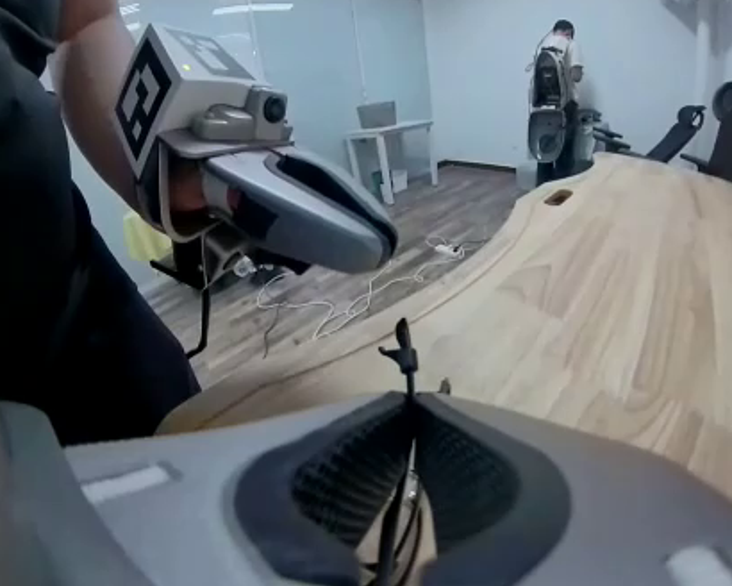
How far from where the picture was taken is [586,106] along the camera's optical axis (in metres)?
1.779

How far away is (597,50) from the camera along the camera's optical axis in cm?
137.4

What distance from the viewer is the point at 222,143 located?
129 millimetres

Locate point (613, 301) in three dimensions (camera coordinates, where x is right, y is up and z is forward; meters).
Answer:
(0.254, -0.016, 0.210)

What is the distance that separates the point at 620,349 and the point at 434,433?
20.4cm

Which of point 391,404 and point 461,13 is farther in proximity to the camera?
point 461,13

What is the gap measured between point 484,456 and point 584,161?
8.918 ft

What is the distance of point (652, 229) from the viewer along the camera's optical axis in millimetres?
281

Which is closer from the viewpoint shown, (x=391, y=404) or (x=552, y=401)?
(x=391, y=404)

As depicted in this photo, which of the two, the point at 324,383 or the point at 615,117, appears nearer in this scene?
the point at 324,383

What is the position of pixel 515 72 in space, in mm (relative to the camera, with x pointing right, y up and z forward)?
(1624, 2508, 2149)

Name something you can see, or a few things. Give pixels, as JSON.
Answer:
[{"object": "thin dark wire-framed glasses", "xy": [404, 345]}]

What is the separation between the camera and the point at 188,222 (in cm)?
15.0

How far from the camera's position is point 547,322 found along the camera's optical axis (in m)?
0.219

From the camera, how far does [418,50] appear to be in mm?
2675

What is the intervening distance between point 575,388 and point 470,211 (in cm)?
243.3

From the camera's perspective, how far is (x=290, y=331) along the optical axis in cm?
143.5

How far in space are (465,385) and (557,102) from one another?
7.625 feet
